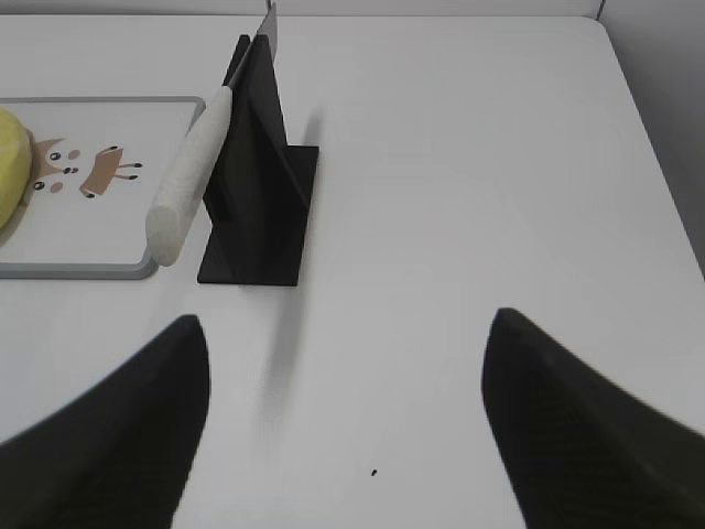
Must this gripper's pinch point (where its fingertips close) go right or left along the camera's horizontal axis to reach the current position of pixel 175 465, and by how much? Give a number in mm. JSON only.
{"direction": "left", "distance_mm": 32}

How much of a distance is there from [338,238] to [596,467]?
37.4cm

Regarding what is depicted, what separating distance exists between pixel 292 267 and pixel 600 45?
43.1 cm

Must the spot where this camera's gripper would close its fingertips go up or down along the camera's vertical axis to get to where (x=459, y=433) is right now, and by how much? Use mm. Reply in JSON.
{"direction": "down", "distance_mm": 94}

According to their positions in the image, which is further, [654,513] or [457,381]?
[457,381]

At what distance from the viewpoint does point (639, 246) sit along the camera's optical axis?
0.43 meters

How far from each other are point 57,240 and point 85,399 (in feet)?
1.36

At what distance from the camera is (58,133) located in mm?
531

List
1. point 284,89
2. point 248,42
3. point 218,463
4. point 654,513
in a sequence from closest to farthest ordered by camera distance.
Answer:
point 654,513, point 218,463, point 248,42, point 284,89

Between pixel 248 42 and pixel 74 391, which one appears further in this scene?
pixel 248 42

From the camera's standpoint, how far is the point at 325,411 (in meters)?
0.35

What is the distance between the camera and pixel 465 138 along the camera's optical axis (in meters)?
0.51

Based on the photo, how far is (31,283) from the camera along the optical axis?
0.43 m

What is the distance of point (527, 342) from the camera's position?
102mm

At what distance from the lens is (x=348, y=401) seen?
14.08 inches

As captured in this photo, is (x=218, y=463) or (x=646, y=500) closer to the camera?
(x=646, y=500)

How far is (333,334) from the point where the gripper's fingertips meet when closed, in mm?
271

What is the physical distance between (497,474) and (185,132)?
40.3 cm

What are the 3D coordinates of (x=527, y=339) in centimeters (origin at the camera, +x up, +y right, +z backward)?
(-1.8, 3.2, -10.2)

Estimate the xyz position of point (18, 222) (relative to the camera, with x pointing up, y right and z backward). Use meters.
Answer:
(0.019, -0.285, -0.461)

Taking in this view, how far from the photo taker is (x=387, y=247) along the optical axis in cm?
43.6

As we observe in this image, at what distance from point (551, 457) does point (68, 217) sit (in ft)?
1.53

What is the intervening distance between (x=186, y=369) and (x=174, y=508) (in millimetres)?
26

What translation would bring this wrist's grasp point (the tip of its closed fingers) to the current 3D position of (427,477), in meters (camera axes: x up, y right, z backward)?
(-0.115, 0.045, -0.206)

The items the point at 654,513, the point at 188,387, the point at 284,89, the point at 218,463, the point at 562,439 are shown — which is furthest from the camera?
the point at 284,89

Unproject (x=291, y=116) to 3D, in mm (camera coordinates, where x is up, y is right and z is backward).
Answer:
(128, -64, -541)

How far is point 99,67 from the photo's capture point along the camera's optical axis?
23.67 inches
